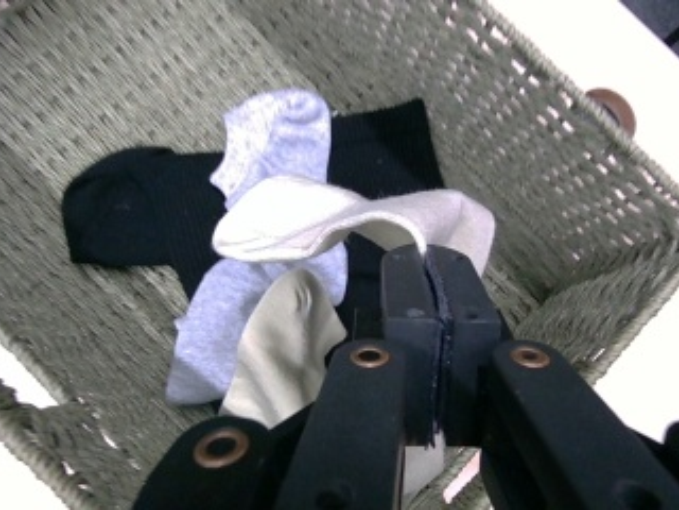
lens-to-grey sock near [274, 132] distance: 28.6cm
depth order the basket near [569, 137] vs the point at [554, 292] - farther: the point at [554, 292]
depth of the point at [94, 477]: 18.6cm
lens-to-point at [175, 426] distance: 28.2cm
spatial distance the basket near [569, 137] to the point at [671, 392]: 20.6cm
distance camera to the point at [565, 277]: 28.9cm
range to the point at [198, 158]: 29.3cm
the point at [671, 392] distance to camera: 29.5cm
